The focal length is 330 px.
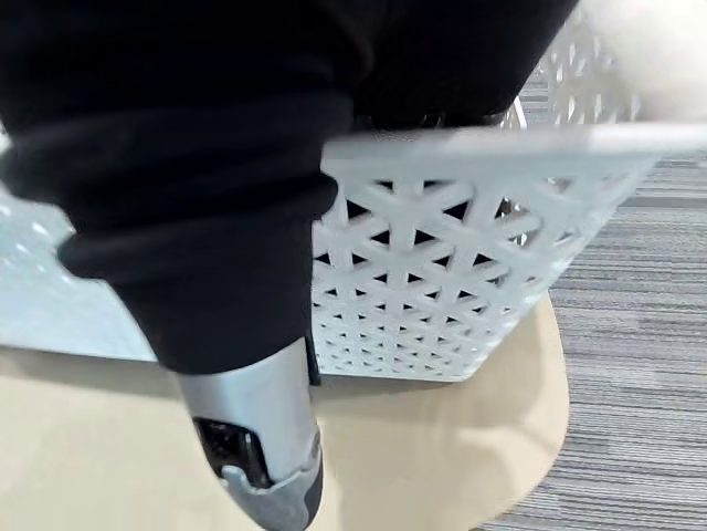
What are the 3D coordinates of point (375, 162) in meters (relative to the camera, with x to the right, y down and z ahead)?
(0.007, -0.025, 0.074)

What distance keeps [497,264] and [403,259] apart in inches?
1.15

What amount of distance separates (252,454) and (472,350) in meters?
0.115

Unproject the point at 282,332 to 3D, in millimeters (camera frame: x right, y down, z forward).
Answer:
(-12, 10, 63)

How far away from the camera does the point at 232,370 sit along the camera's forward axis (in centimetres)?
6.1

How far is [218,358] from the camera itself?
6.2 cm

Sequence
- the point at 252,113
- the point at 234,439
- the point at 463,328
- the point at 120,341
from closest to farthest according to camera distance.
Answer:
the point at 252,113, the point at 234,439, the point at 463,328, the point at 120,341

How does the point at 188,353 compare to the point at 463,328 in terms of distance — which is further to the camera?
the point at 463,328

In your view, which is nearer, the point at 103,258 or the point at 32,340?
the point at 103,258

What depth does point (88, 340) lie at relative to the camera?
0.185 metres

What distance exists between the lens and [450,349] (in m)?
0.154

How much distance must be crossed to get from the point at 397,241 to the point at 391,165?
26mm

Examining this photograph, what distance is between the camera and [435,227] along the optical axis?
92mm

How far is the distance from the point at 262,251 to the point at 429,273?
2.58 inches

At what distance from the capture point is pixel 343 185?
0.079 m

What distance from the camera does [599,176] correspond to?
0.256 feet

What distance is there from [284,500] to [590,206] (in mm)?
106

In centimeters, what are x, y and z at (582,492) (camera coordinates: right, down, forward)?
(11.0, 9.9, 15.2)

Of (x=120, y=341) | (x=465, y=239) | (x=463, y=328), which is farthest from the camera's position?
(x=120, y=341)

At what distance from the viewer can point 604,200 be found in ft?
0.283

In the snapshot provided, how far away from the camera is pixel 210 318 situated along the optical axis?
2.23 inches

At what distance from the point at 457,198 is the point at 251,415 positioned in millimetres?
69

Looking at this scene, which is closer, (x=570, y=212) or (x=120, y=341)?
(x=570, y=212)
